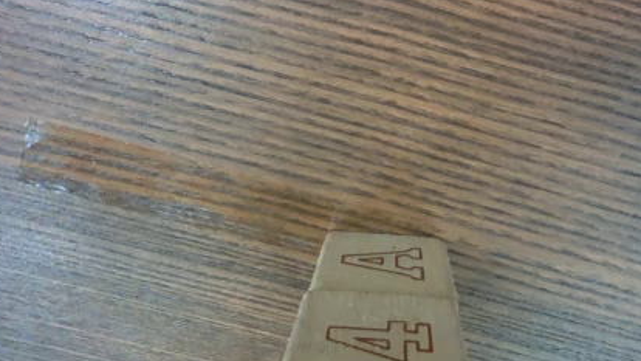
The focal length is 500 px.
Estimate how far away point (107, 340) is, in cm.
14.5
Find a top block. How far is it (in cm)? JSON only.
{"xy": [389, 264], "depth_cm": 11.0}
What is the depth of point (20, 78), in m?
0.114
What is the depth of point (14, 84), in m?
0.115
